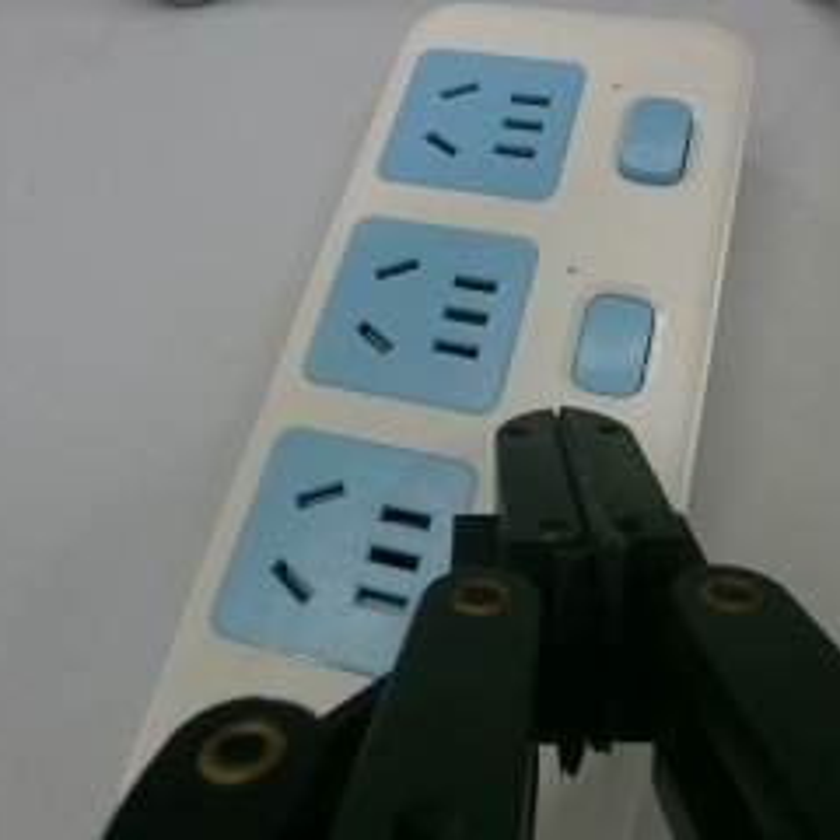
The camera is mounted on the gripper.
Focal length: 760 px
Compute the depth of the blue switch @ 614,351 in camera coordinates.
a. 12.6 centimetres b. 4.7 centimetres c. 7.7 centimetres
a

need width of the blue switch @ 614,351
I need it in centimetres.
1.1 centimetres

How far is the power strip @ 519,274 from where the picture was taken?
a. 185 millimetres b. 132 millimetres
b

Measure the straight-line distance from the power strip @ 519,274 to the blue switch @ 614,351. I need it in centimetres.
2.2 centimetres

